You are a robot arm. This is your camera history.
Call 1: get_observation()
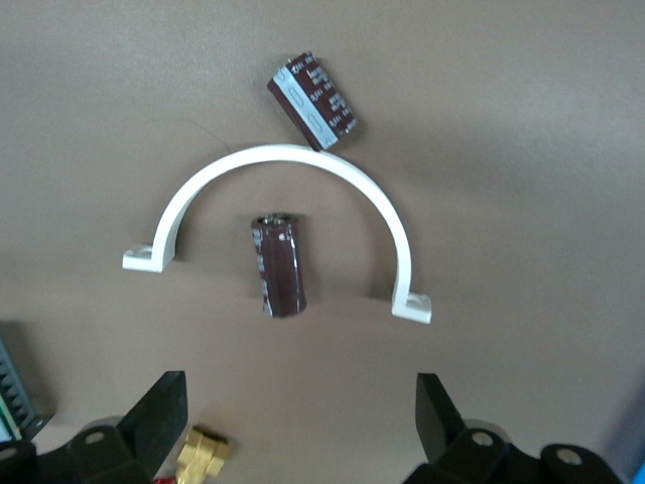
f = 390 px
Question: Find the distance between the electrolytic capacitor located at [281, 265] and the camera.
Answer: 238 millimeters

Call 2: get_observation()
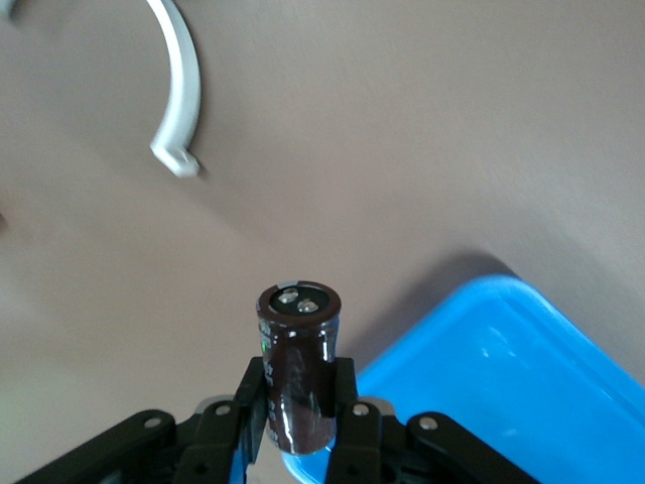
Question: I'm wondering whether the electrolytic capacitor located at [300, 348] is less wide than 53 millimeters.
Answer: Yes

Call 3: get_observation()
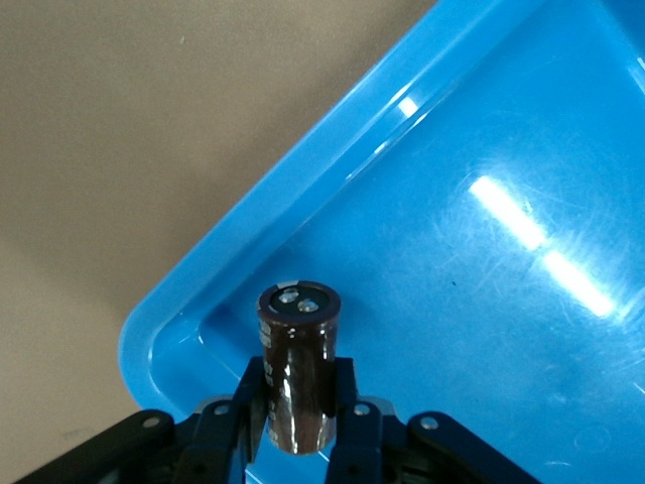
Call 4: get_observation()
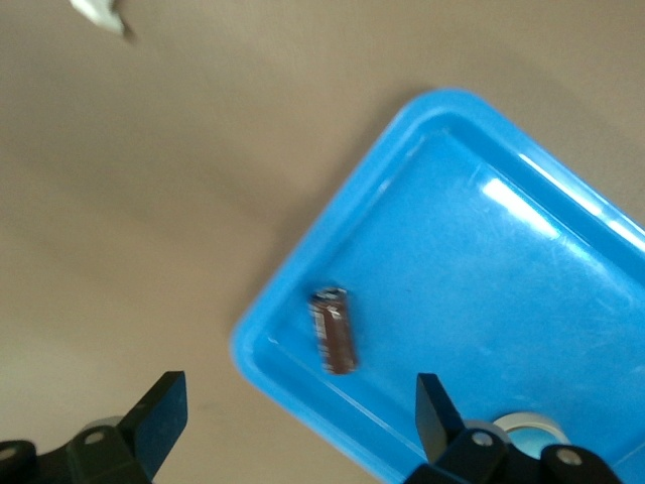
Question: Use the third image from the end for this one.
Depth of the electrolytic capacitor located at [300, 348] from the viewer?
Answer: 129 millimeters

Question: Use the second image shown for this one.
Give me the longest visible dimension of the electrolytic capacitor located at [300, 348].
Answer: 65 millimeters

